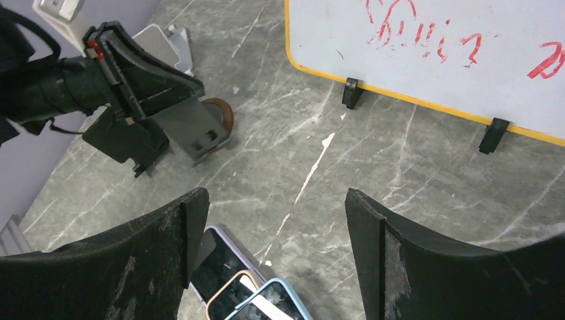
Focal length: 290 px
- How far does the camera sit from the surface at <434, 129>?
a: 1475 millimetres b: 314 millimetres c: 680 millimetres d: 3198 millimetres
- b
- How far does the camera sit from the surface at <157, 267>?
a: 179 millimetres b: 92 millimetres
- b
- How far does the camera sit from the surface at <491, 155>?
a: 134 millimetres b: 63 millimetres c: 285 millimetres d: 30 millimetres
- c
